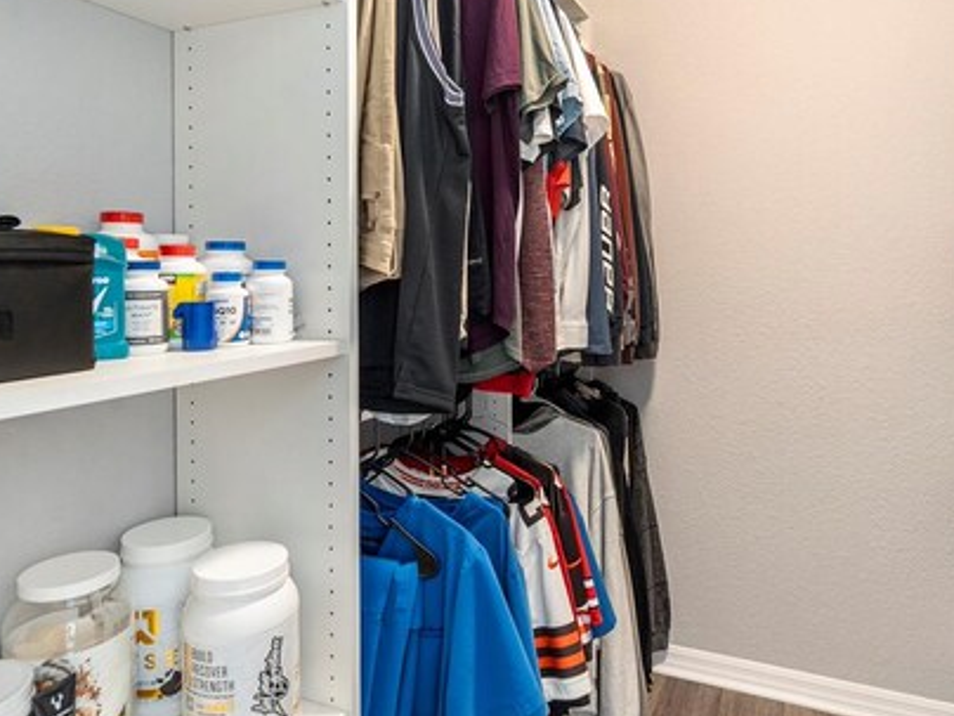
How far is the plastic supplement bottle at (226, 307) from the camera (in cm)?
79.0
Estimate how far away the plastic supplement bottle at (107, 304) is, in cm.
67.9
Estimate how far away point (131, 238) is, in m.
0.777
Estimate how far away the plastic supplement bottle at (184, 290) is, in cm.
78.0
